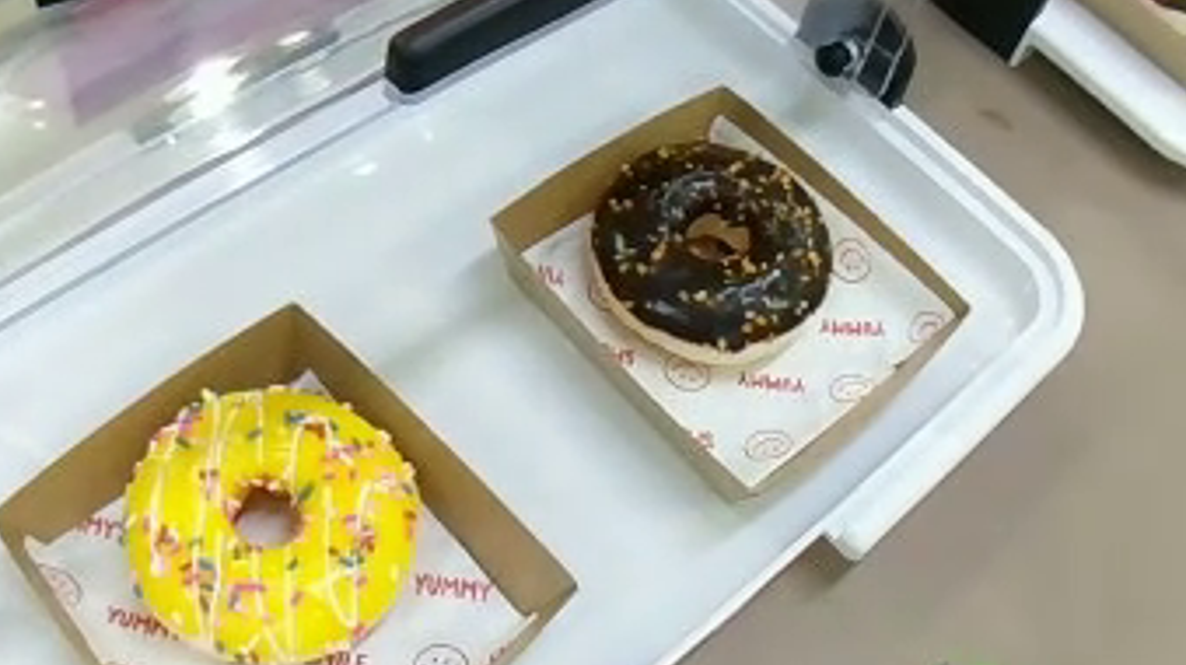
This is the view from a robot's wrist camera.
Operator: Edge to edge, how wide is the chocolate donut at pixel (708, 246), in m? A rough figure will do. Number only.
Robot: 0.09
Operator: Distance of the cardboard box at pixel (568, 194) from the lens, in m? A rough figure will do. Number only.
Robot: 0.49
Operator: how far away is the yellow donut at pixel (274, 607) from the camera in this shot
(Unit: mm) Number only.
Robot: 378
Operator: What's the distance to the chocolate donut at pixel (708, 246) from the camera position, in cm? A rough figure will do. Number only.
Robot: 48
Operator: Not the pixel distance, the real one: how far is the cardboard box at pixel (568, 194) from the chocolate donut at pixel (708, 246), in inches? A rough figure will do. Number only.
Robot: 2
